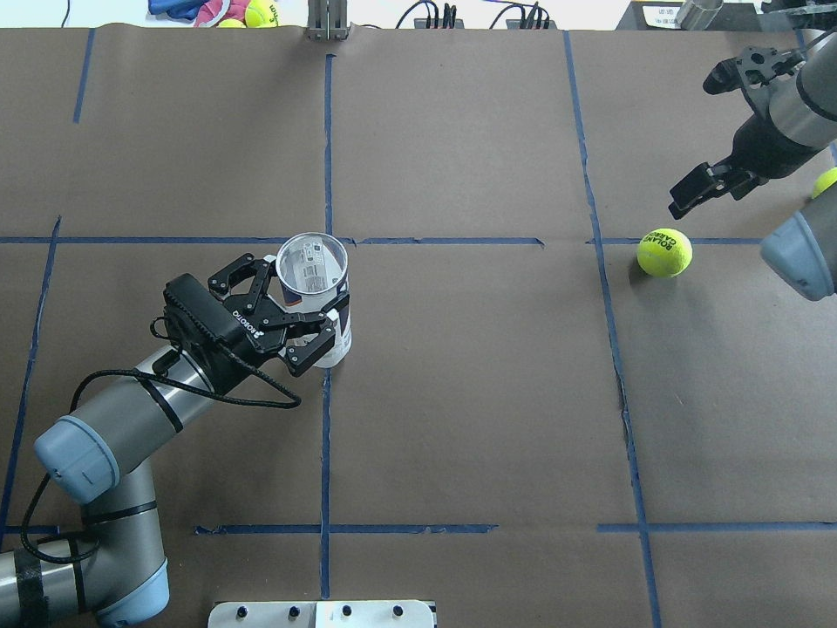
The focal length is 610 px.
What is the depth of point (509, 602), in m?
0.729
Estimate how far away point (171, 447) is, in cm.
79.0
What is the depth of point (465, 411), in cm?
81.2
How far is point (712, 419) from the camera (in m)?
0.808
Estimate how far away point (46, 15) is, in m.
1.184
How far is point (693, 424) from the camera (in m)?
0.805
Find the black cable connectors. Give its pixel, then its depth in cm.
(534, 17), 112.2 cm
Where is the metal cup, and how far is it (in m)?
(694, 15), 1.081 m
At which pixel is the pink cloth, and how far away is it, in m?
(237, 9), 1.154 m
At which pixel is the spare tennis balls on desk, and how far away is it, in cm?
(259, 13), 111.3 cm
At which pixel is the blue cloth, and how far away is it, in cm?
(179, 10), 117.7 cm
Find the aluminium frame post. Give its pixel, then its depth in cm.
(326, 18), 99.1 cm
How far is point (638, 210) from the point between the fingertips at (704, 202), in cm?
13.9
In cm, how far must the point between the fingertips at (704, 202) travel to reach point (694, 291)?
14.3
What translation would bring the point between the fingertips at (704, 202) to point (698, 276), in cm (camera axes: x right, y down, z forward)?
5.2, 8.8, 10.1
